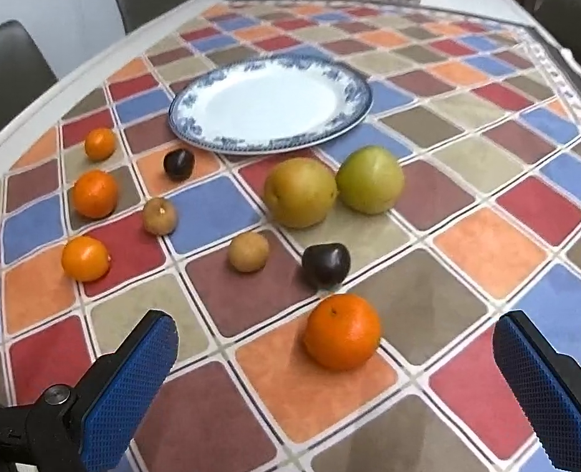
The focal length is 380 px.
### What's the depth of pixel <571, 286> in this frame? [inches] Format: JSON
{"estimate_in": 8.6}

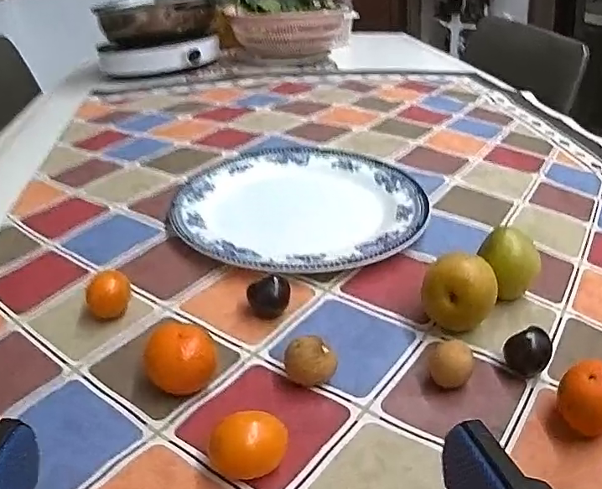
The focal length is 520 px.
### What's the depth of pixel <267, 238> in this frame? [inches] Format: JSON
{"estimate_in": 16.0}

